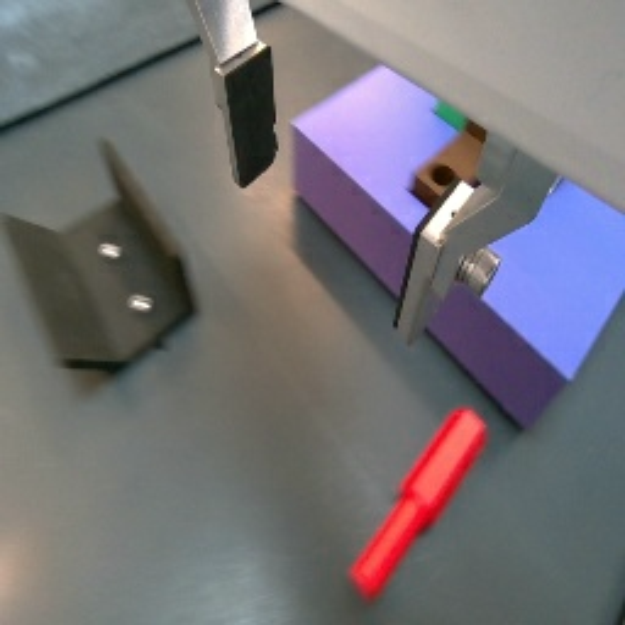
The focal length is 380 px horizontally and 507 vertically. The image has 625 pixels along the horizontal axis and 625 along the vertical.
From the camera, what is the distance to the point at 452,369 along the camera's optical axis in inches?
10.47

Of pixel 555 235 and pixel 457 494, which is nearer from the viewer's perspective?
pixel 457 494

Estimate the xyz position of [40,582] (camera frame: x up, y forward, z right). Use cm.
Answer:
(-10.8, 20.1, -14.1)

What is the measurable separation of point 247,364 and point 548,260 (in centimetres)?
20.3

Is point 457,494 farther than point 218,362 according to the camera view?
No

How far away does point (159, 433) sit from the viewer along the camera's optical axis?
240 millimetres

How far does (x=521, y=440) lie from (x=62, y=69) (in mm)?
488

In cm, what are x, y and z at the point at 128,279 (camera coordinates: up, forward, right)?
(1.8, 28.6, -13.4)

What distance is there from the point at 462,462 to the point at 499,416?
0.053 meters

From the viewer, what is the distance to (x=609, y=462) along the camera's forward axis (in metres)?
0.238

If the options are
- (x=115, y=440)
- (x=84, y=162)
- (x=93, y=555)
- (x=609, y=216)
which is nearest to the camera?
(x=93, y=555)

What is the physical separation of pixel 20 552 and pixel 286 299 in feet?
0.642

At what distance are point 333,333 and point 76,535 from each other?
18.2 centimetres

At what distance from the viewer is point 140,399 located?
25.0 centimetres

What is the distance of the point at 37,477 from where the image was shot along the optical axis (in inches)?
8.86

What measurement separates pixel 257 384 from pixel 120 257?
136 mm

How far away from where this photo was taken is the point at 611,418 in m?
0.252

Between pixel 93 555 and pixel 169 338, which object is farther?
pixel 169 338

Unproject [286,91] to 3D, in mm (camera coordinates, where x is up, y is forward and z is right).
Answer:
(183, 420, -21)

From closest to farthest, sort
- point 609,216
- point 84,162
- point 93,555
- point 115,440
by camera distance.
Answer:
point 93,555, point 115,440, point 609,216, point 84,162

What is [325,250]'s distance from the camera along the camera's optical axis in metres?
0.314

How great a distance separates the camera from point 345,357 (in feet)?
0.880

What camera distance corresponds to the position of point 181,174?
35.3cm
